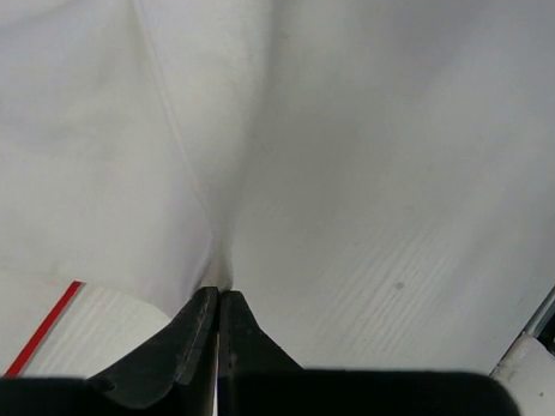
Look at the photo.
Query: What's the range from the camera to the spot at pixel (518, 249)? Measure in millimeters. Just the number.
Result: 284
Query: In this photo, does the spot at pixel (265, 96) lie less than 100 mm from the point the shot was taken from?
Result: no
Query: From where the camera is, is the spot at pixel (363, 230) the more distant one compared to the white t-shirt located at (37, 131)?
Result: yes
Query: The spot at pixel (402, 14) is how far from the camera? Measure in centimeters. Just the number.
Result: 23.8
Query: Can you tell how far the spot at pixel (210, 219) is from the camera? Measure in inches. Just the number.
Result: 8.0
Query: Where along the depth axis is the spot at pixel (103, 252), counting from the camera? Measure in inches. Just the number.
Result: 7.4
